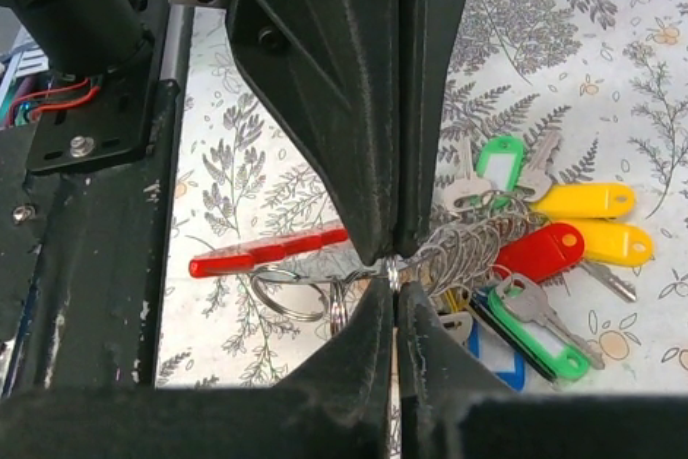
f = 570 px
Question: If the picture loses rows of pixels from its top, does the yellow tag located at (567, 199) outlast the green tag located at (567, 363)?
Answer: no

Question: Suppose a haze effect is added that grows stronger toward the top of the picture; which of the yellow tag located at (567, 199) or the green tag located at (567, 363) looks hazier?
Answer: the yellow tag

